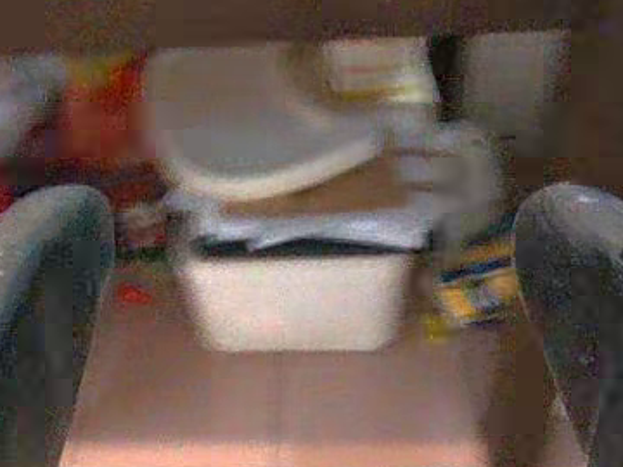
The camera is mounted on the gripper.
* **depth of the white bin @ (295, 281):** 959 millimetres
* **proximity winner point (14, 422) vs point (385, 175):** Point (14, 422)
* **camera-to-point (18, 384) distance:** 67 millimetres
